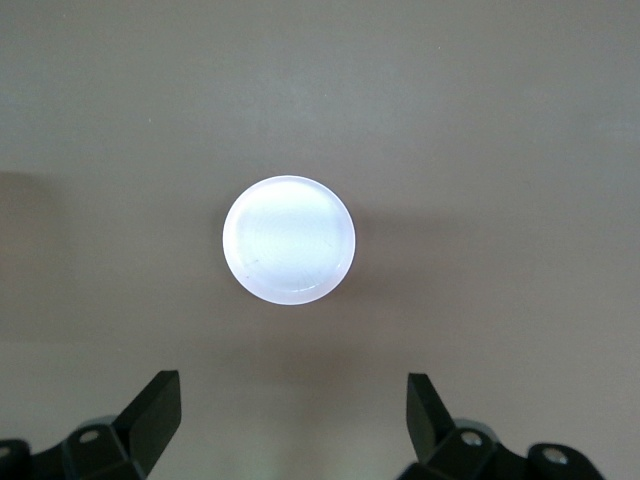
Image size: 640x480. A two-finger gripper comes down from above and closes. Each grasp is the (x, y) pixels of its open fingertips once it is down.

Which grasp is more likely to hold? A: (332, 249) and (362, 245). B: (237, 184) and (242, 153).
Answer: A

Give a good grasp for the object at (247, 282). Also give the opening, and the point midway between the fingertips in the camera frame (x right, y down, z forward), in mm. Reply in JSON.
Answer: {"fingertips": [[277, 314], [283, 276]], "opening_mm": 60, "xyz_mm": [-62, 80, 574]}

